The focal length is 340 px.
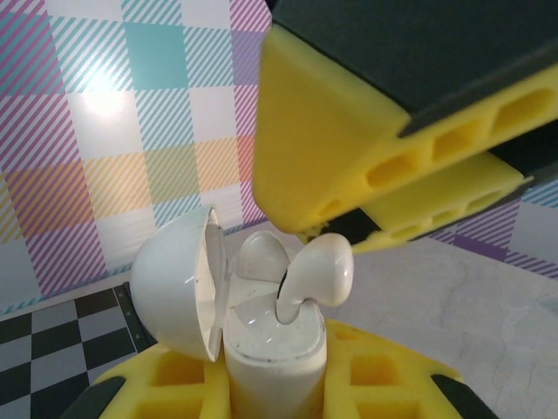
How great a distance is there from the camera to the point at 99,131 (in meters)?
0.473

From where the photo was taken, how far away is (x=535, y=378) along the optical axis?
1.052 feet

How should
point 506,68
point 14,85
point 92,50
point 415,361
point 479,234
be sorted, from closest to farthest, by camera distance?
point 506,68 → point 415,361 → point 14,85 → point 92,50 → point 479,234

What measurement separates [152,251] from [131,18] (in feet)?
1.679

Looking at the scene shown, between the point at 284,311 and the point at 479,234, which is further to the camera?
the point at 479,234

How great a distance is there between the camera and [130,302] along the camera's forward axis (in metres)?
0.374

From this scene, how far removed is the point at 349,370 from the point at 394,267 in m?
0.480

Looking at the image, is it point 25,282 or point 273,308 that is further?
point 25,282

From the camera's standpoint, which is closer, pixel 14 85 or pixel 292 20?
pixel 292 20

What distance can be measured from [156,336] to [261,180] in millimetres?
39

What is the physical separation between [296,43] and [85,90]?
1.580ft

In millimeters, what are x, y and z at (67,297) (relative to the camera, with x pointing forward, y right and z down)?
(471, -287, 120)

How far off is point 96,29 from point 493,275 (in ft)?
2.096

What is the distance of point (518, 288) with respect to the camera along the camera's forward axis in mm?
455

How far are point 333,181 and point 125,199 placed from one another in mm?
517

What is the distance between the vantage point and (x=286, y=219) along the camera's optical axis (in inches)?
2.93

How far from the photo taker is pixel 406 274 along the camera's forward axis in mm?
492

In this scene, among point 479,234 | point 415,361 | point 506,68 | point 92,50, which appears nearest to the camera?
point 506,68

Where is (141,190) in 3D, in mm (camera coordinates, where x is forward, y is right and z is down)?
(534, -207, -31)

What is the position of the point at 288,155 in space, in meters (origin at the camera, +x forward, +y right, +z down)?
(0.068, 0.003, -0.011)

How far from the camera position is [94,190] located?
1.599 ft

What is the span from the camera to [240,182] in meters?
0.662

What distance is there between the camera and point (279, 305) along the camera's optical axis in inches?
2.75
